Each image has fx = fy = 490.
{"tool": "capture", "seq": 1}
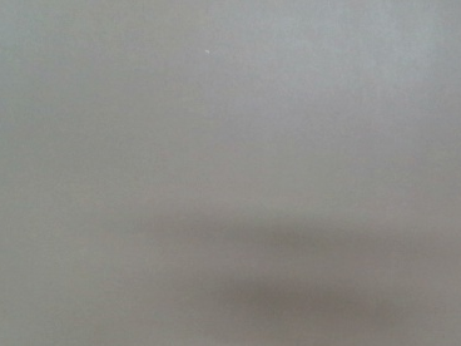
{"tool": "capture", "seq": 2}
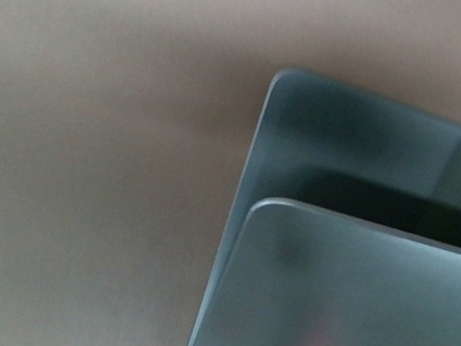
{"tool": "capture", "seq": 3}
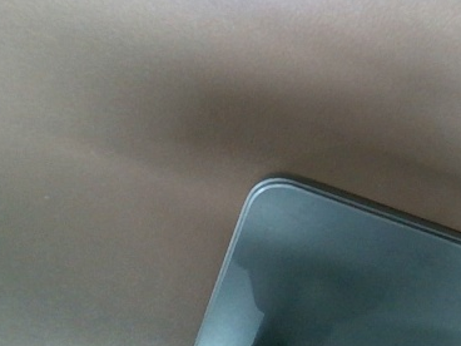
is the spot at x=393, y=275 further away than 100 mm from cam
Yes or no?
Yes
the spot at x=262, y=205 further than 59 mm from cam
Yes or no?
Yes
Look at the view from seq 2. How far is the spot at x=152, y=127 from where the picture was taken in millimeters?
220 mm
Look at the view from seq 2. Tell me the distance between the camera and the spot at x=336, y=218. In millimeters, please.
184 mm
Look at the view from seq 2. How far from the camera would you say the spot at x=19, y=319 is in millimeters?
269 mm
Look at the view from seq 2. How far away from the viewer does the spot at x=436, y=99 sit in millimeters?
203 mm
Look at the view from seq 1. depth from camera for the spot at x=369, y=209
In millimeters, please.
598 mm
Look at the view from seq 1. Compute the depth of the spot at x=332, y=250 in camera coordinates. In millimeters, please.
613 mm
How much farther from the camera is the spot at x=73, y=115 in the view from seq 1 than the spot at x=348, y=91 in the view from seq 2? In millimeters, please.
458 mm
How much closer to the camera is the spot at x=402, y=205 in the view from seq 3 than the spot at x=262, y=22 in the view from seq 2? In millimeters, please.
55 mm
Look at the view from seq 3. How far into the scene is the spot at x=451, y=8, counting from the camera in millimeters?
122 mm
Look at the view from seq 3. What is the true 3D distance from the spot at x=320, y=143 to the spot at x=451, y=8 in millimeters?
50 mm
